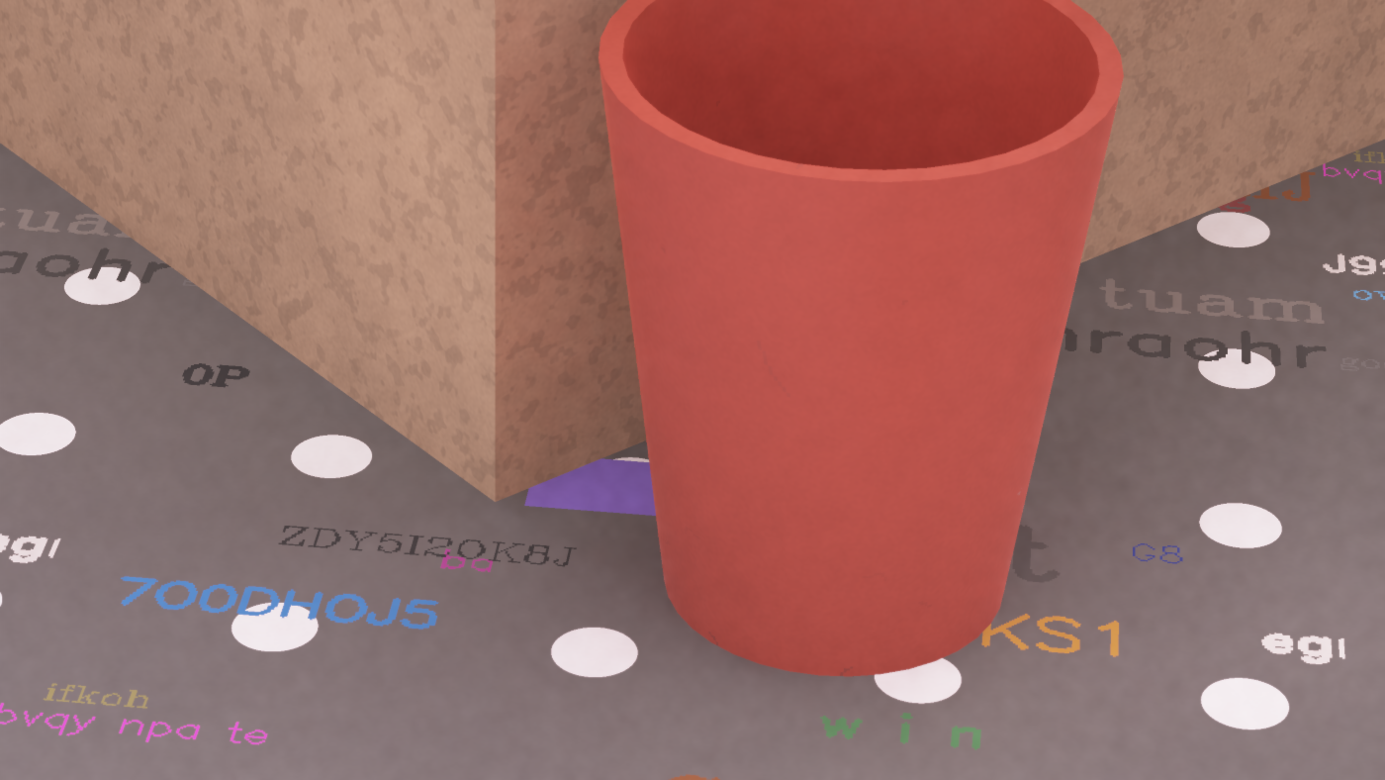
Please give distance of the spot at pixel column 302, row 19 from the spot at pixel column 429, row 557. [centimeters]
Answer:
7.7
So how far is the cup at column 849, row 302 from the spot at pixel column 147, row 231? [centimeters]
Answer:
16.4
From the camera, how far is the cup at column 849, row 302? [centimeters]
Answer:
49.4
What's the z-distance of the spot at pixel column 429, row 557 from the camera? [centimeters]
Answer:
55.4
